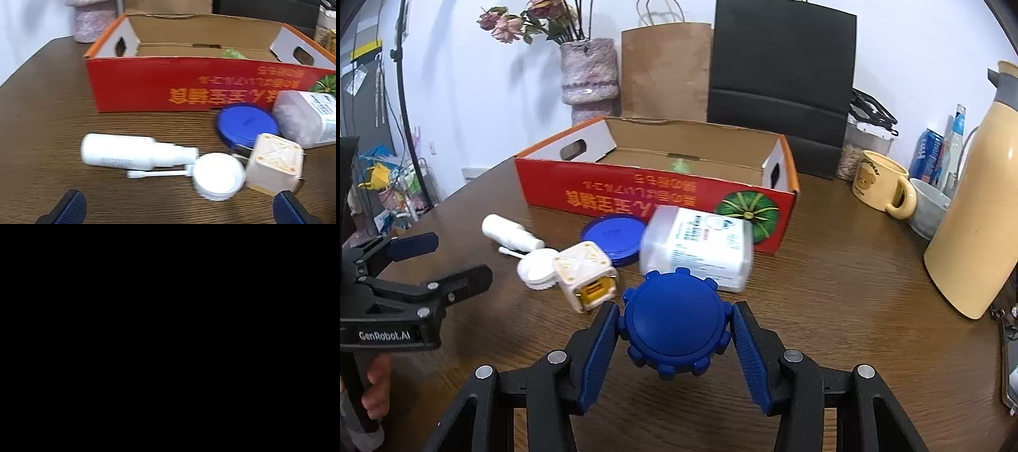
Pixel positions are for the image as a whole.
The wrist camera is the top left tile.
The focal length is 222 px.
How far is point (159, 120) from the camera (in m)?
0.24
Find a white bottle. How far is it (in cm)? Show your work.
Position in the image: (122, 151)
Edges: (138, 170), (140, 136)
Size in pixels = √((140 - 138)² + (170 - 136)²) = 34 px
Real size ≈ 2.8 cm
Depth = focal length × real size / size in pixels = 222 × 2.8 / 34 = 18.3 cm
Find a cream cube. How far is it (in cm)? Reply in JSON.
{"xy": [275, 167], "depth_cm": 15.3}
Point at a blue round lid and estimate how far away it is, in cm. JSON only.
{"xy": [247, 125], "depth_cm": 21.7}
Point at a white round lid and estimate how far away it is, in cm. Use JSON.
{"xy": [218, 174], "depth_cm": 16.8}
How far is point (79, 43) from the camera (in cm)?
45.3
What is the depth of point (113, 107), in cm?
24.4
